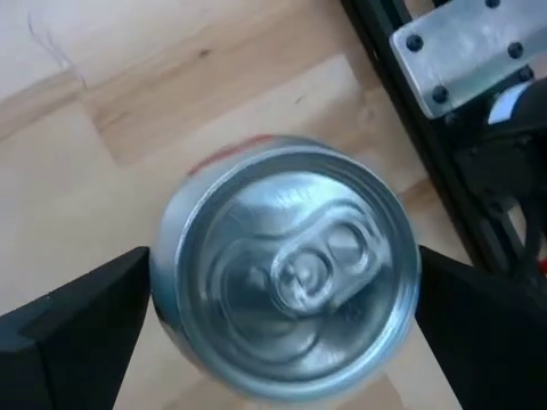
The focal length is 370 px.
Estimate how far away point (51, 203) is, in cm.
18.8
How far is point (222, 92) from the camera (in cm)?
20.2
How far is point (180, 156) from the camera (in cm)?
19.8
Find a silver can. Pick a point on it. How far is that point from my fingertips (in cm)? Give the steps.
Where the fingertips would meet: pixel (287, 268), depth ≈ 10.9 cm
Silver can: pixel (284, 262), depth ≈ 8.8 cm
Ahead = object depth - fingertip depth = 8.8 - 10.9 = -2.1 cm
Right of the fingertips ≈ -0.3 cm
Down from the fingertips ≈ -0.5 cm
Straight-line distance = √(ahead² + right² + down²) = √((-2.1)² + (-0.3)² + (-0.5)²) = 2.2 cm
